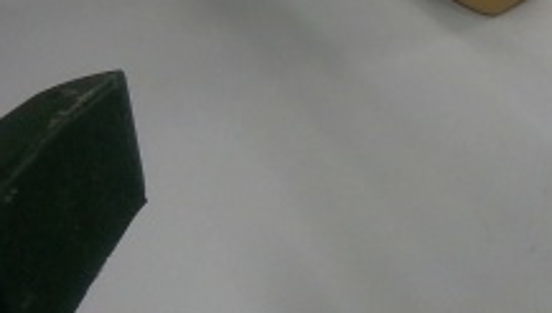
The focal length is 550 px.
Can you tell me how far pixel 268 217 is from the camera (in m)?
0.219

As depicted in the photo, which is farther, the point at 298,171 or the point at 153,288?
the point at 298,171

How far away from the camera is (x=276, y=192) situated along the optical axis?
0.740 feet

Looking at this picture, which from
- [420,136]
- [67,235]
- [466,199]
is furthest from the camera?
[420,136]

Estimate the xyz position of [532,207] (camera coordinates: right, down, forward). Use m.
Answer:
(0.103, 0.021, 0.212)

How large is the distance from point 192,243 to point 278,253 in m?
0.032

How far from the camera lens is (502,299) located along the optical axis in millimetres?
191

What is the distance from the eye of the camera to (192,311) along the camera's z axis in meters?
0.199

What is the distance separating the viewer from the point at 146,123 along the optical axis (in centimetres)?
25.2

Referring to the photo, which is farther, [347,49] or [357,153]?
[347,49]

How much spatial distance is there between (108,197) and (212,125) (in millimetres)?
166

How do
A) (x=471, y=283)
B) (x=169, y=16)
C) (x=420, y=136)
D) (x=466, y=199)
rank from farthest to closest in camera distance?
(x=169, y=16)
(x=420, y=136)
(x=466, y=199)
(x=471, y=283)

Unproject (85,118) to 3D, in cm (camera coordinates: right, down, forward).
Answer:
(-2.5, -0.5, 7.8)

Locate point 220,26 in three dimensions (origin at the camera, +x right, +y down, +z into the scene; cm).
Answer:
(-2.8, -6.7, 29.0)

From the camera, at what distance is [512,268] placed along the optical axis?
197mm

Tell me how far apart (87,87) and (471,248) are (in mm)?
163

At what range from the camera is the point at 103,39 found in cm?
28.8

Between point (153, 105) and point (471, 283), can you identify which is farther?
point (153, 105)

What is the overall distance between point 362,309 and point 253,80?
121mm

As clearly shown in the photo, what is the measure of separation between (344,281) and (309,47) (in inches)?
4.96

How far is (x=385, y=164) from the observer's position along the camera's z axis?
9.04 inches

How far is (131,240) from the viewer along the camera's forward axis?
0.218 meters

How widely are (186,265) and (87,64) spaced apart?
4.75 inches
